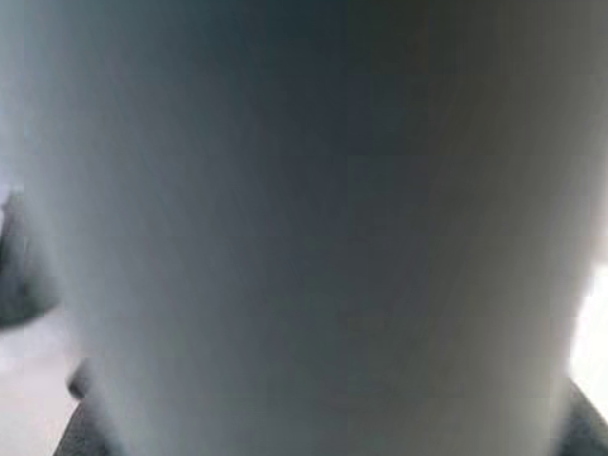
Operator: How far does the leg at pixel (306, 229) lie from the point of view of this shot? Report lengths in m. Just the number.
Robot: 0.046
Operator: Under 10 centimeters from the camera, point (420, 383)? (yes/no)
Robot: yes
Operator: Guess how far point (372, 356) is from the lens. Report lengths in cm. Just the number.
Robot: 5.4
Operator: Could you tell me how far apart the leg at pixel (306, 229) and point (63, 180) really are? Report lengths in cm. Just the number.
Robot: 2.4
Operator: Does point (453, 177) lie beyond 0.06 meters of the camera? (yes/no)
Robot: no
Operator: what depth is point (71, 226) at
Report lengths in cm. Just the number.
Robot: 5.1
